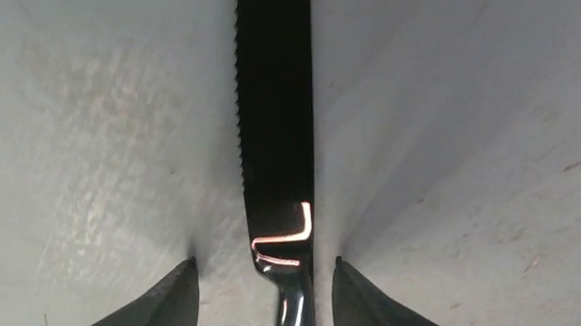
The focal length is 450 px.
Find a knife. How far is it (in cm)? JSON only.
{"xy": [273, 28], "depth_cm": 10.1}
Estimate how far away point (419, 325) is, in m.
0.09
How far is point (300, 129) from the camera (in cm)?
11.7
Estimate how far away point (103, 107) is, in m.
0.12
